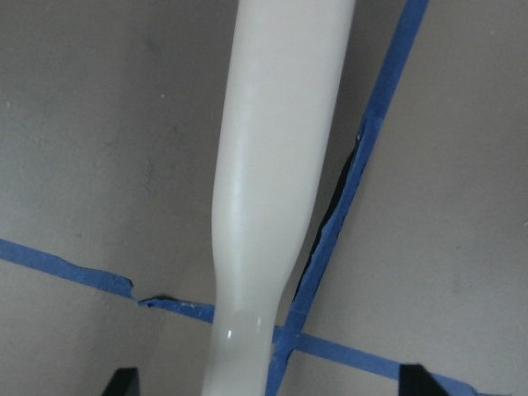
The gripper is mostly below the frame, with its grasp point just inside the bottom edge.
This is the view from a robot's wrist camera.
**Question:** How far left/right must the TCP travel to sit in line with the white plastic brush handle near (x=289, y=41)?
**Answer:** 0.7 cm right.

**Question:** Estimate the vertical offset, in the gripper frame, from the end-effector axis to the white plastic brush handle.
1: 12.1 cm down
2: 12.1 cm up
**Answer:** 2: 12.1 cm up

